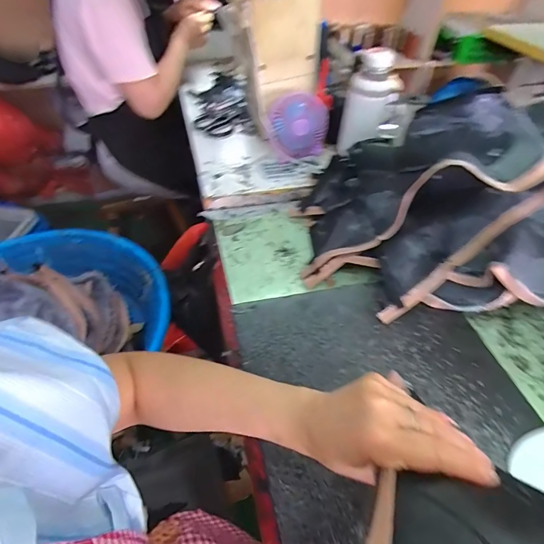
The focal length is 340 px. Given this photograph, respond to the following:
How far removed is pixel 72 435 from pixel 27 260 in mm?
727

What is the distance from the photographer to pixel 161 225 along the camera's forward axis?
56.98 inches

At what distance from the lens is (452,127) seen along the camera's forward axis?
0.553m

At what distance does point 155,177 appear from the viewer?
1146 millimetres

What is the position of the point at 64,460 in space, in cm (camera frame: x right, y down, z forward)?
(-13.8, 12.5, 22.6)

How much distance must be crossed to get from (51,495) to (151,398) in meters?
0.102

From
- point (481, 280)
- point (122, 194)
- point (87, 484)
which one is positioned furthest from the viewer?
point (122, 194)

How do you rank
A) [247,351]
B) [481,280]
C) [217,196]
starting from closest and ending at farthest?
[247,351] → [481,280] → [217,196]

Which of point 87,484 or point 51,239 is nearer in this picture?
point 87,484

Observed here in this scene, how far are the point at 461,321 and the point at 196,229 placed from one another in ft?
1.593

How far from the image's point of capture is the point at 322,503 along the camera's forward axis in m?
0.344

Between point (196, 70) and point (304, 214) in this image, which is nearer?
point (304, 214)

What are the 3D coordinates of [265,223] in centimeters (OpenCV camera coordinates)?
(-1.4, -9.6, 66.5)

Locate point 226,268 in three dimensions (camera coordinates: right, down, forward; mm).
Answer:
(-79, -7, 587)

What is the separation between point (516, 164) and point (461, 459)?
17.71 inches

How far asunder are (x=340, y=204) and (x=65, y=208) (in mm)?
1440

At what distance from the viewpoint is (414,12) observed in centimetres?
155.0

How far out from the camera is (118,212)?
3.629 ft

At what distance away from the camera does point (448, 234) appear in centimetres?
55.3

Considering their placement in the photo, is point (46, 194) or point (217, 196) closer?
point (217, 196)

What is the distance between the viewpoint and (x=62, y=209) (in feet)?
5.169

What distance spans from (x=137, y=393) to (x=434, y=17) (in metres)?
1.988

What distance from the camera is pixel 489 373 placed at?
17.83 inches
